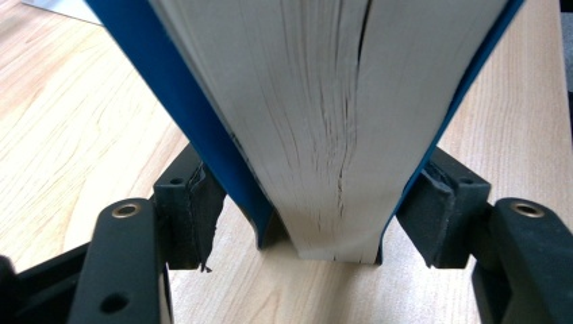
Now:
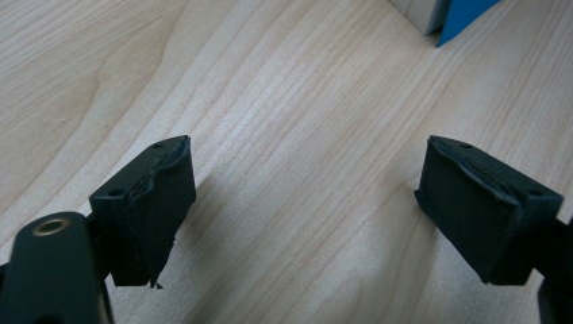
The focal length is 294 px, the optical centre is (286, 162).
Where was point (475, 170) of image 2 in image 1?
on the gripper
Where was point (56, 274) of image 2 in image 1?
on the gripper
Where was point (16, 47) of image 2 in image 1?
out of view
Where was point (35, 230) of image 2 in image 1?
on the gripper
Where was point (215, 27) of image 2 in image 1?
hidden
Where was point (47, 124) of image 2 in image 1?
out of view
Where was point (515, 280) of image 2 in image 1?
on the gripper
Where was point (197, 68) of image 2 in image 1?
hidden
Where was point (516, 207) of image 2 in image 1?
on the gripper
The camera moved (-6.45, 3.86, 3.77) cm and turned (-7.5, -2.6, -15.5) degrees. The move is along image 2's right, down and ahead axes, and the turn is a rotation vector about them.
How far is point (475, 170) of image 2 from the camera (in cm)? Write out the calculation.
Match in image 1: it moves with the camera, so can't triangulate
Estimated depth ≈ 6.9 cm
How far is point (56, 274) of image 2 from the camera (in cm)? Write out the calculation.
Match in image 1: it moves with the camera, so can't triangulate
Estimated depth ≈ 4.5 cm
